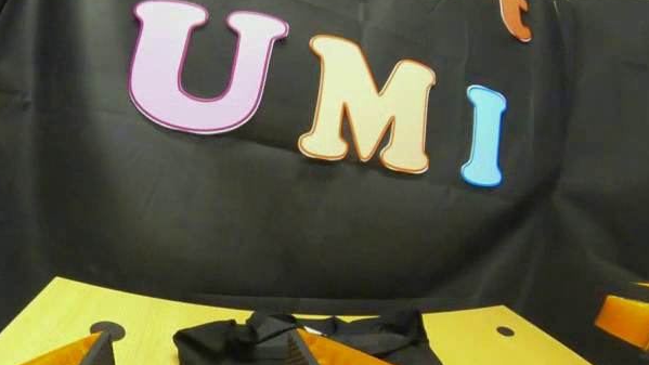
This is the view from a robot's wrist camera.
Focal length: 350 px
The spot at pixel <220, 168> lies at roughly 621 millimetres from the camera.
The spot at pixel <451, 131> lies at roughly 851 millimetres from the camera.
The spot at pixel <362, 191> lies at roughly 738 millimetres from the camera.
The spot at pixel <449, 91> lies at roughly 846 millimetres from the camera.
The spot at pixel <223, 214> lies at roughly 630 millimetres from the camera.
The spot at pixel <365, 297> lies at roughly 796 millimetres from the camera.
